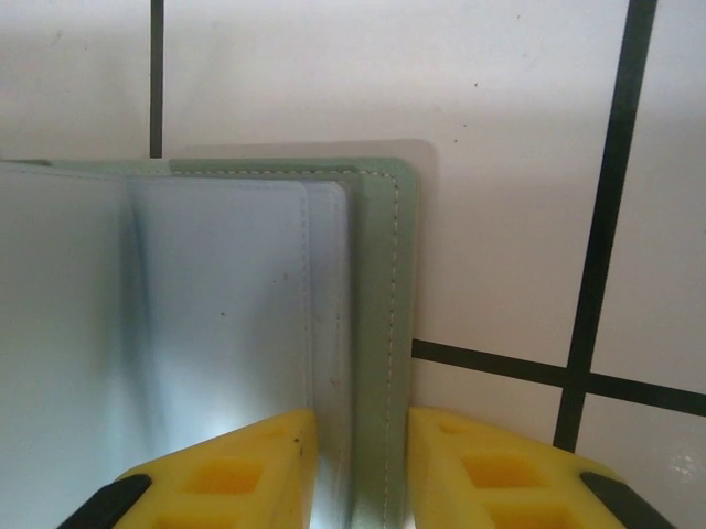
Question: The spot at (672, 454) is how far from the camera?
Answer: approximately 3.0 in

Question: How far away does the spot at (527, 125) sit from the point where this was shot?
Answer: approximately 3.0 in

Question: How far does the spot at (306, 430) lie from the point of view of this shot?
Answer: approximately 3.2 in

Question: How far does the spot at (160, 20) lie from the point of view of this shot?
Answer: approximately 4.0 in

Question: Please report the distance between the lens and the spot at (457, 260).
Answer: approximately 3.3 in

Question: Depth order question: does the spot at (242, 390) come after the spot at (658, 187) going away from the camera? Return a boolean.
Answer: true

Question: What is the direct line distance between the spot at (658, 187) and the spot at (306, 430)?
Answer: approximately 2.9 in

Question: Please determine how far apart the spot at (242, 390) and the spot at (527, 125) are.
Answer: approximately 3.2 in

